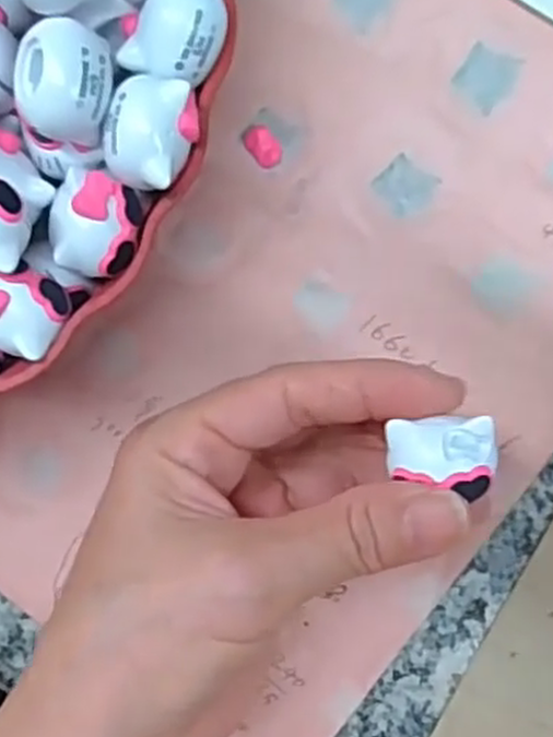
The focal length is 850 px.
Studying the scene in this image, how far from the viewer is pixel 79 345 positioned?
27.0 cm

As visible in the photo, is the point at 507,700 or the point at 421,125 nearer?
the point at 507,700

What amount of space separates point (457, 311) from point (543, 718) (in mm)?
129

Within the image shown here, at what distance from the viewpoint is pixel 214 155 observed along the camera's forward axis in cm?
27.8

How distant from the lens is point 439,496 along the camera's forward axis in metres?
0.190

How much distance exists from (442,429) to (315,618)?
0.282 ft

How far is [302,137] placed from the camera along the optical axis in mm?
279

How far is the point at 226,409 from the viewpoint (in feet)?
0.695

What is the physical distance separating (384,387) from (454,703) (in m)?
0.114

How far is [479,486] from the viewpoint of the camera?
0.200 meters

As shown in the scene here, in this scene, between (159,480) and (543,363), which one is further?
(543,363)

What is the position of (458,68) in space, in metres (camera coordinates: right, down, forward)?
(0.056, -0.091, 0.278)

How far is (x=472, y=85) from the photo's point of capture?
0.277m

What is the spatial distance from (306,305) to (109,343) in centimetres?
6.3

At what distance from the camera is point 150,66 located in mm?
224

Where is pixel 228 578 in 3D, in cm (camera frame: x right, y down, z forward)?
(-1.1, 4.7, 18.6)

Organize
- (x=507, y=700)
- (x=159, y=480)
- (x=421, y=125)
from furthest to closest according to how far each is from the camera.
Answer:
(x=421, y=125) → (x=507, y=700) → (x=159, y=480)

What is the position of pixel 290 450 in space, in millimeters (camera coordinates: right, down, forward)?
(4, 23, 238)

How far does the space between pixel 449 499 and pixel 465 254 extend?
0.351 feet

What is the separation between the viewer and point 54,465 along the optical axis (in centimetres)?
26.4

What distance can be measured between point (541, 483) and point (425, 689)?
0.241 ft

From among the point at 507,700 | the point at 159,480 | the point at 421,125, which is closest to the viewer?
the point at 159,480

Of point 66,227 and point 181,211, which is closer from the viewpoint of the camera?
point 66,227
